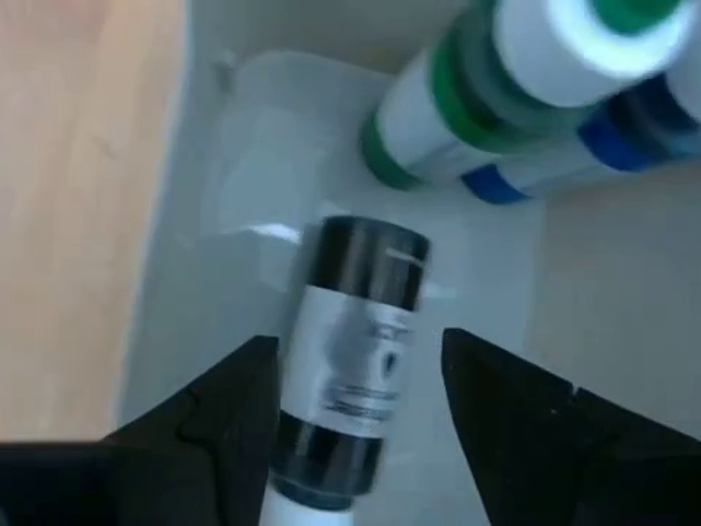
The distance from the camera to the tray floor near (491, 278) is 17.3 cm.
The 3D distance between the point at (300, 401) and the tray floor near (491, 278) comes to 8.6 cm.
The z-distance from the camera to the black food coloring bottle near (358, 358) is 12.3 cm.
